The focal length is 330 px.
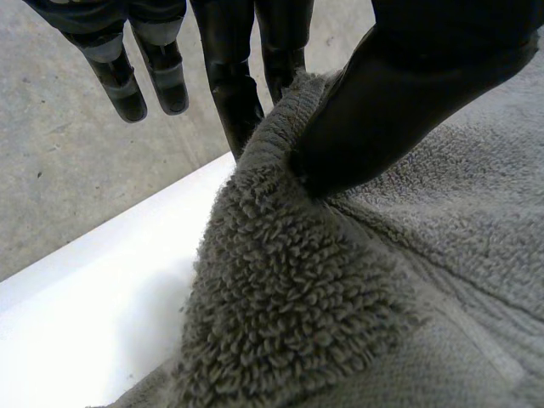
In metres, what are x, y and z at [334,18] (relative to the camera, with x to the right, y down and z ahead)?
(0.139, -0.427, 0.749)

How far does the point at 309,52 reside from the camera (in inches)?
28.01

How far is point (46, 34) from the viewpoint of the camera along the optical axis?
1.433 feet

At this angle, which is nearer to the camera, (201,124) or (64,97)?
(64,97)

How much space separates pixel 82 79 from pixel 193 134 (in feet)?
0.59

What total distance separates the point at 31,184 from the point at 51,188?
0.89 inches

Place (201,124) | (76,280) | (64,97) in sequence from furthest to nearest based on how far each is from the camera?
(201,124)
(64,97)
(76,280)

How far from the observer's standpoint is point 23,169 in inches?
17.10

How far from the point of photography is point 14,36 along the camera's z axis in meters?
0.42

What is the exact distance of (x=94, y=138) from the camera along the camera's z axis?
0.48m

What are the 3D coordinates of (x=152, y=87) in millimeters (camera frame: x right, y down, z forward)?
(-189, -188, 521)

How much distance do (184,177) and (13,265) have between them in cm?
26.5

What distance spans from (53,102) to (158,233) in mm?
239

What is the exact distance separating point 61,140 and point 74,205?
0.299 feet

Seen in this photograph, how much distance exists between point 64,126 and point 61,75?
0.07 m

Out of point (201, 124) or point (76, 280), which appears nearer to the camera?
point (76, 280)

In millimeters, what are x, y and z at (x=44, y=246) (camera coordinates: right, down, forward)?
(-314, 55, 455)

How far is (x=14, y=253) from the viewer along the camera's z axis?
43.6cm

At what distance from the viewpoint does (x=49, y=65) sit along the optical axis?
441 millimetres

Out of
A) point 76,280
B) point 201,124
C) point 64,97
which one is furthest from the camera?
point 201,124

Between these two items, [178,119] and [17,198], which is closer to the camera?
[17,198]

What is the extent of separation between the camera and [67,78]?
0.45 metres

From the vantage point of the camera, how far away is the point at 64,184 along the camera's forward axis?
0.46 meters
